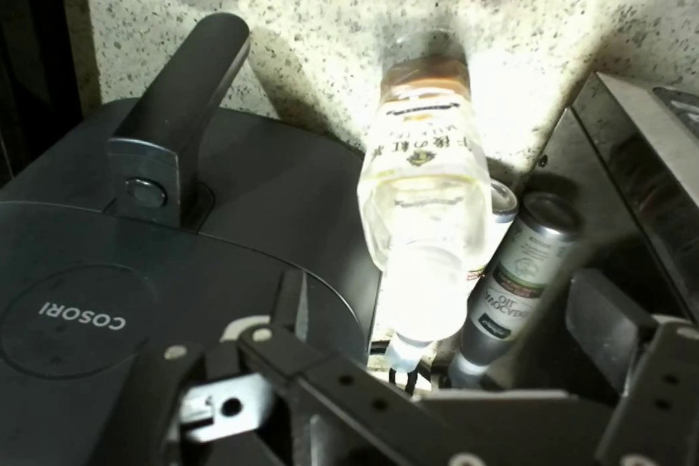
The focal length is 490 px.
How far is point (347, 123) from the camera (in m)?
0.37
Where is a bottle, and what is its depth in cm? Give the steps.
Position in the image: (424, 181)
Endpoints: (361, 218), (490, 200)
Size in the image = sqrt((490 - 361)^2 + (218 - 200)^2) = 130 px
True size: about 5.8 cm
Depth = focal length * true size / size in the image = 490 * 5.8 / 130 = 21.9 cm
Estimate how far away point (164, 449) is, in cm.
8.1
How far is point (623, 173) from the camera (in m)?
0.24
